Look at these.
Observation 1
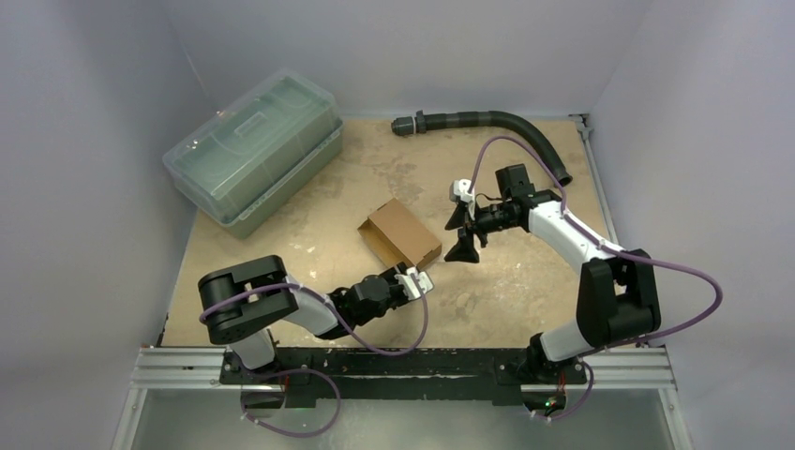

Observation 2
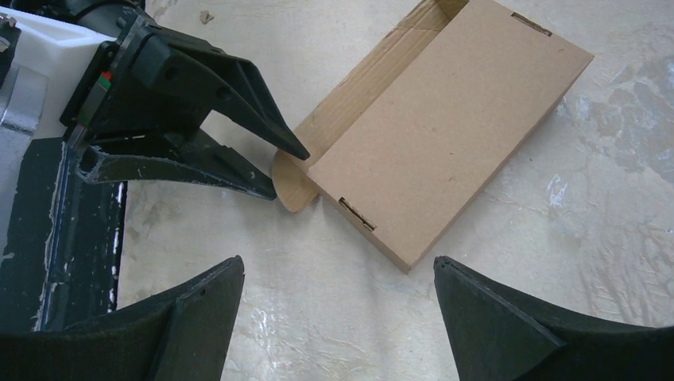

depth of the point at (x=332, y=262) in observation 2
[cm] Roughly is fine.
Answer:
~26cm.
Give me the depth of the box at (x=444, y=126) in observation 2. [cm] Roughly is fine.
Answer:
~22cm.
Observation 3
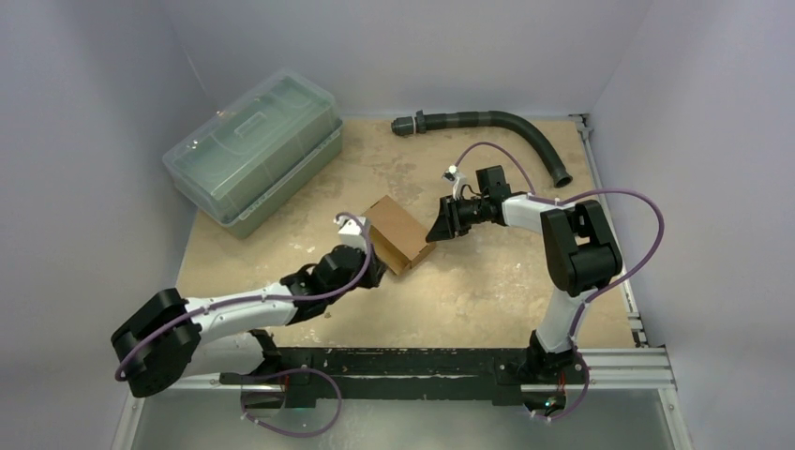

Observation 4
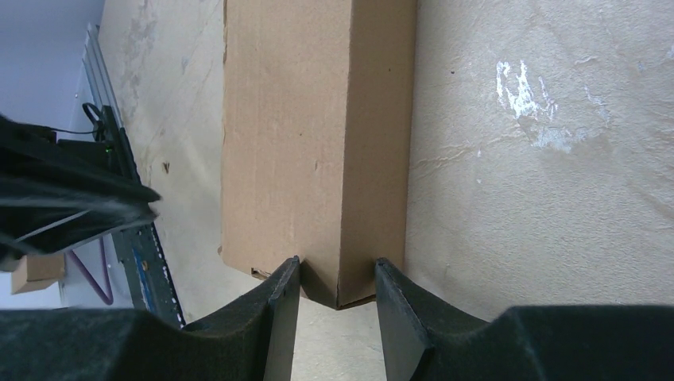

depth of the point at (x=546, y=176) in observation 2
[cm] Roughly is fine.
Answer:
~25cm.
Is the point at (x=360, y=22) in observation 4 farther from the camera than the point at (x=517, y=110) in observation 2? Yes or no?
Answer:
No.
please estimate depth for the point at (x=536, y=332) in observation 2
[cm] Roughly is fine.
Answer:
~7cm.
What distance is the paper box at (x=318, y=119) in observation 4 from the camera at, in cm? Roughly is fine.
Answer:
~14cm.
